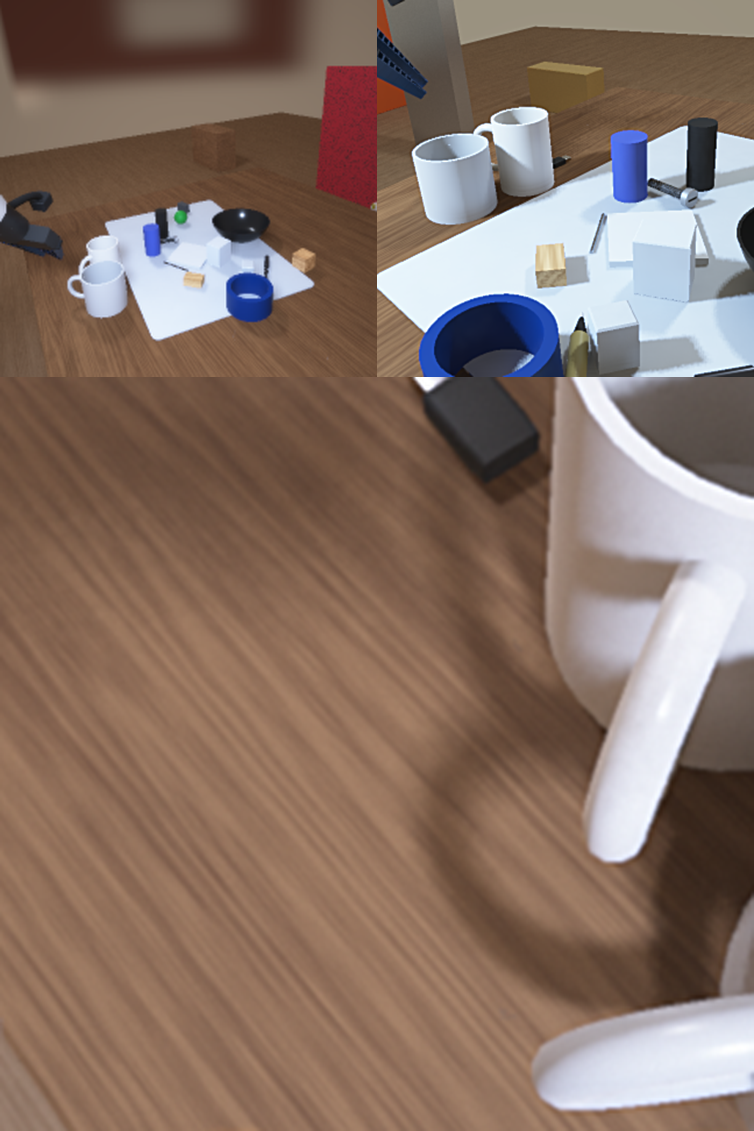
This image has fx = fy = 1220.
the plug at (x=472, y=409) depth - 10.7 inches
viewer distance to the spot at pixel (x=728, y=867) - 9.5 inches
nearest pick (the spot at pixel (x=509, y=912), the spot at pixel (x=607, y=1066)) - the spot at pixel (x=607, y=1066)
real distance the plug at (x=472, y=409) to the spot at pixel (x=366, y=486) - 1.2 inches
